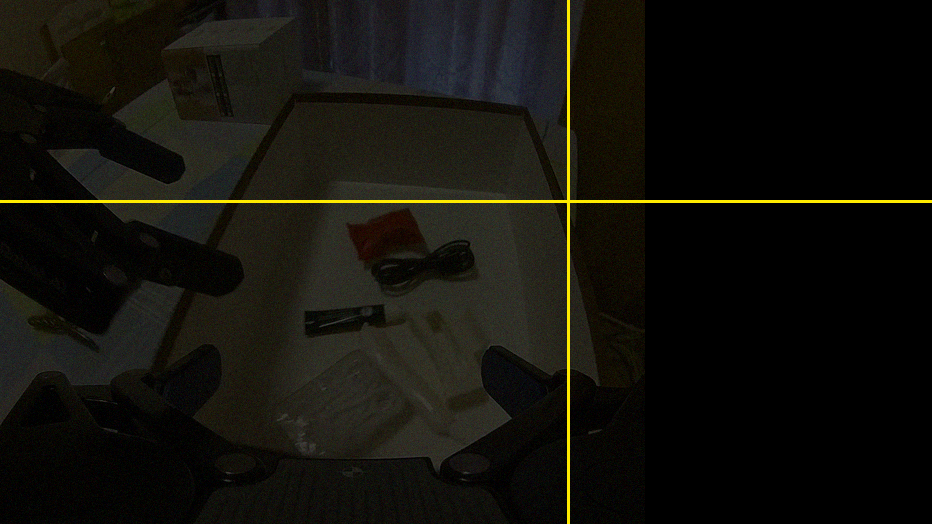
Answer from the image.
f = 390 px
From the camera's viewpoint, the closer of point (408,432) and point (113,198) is point (408,432).
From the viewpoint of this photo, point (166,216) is 18.2 in away.
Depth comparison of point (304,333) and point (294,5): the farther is point (294,5).
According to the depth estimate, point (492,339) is 12.4 in from the camera.
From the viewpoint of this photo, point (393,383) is 11.0 in away.
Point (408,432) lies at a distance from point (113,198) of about 18.7 in.
